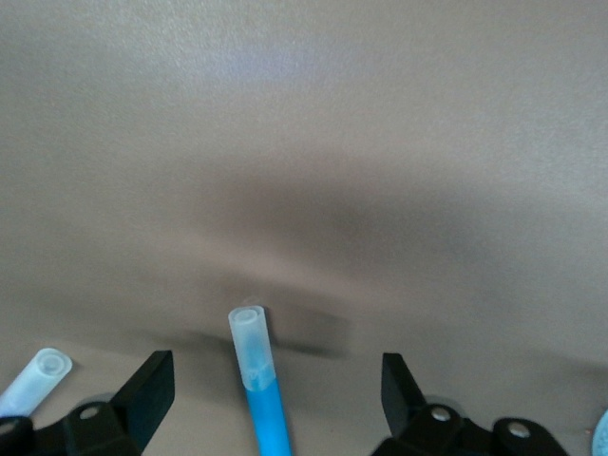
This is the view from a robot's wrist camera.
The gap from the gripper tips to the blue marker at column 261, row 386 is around 1.4 cm.
